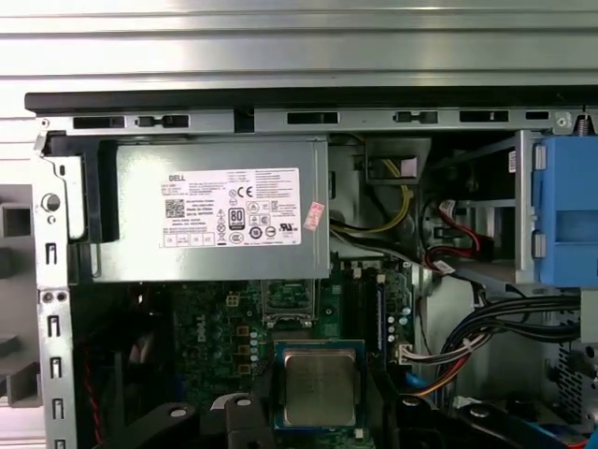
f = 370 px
Estimate the distance from the camera to the point at [76, 285].
20.0 centimetres.
what is distance between the point at [247, 145] and the point at [463, 329]
23.0 centimetres.
How far does the camera sit from the point at [302, 174]?
20.6 centimetres.
In this picture, how far from the camera is the point at [227, 209]?
20.6 centimetres.
What is the distance between the camera and the point at [463, 329]?
30.2 centimetres.
How far from the camera would you say the point at [247, 145] is?
20.4 centimetres.
How much is the distance from the point at [227, 209] to the point at [511, 138]?
17.0 centimetres.
